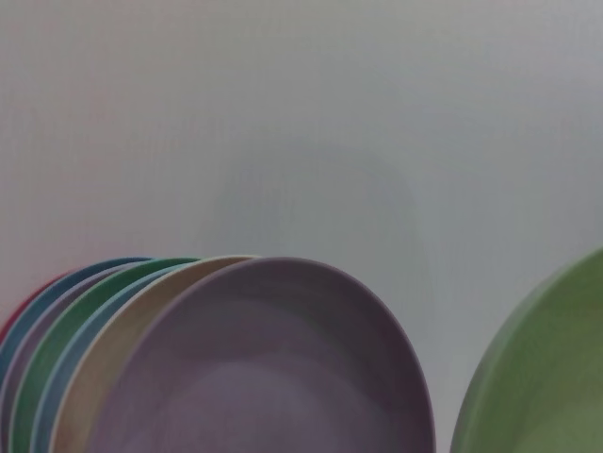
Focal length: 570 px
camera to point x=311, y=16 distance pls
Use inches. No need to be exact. About 20 in
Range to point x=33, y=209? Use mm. About 416 mm
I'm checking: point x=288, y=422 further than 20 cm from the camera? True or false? True
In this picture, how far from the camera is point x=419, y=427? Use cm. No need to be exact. About 30 cm
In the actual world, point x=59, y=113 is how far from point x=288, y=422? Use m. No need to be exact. About 0.28 m
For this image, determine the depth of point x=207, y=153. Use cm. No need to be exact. About 46 cm
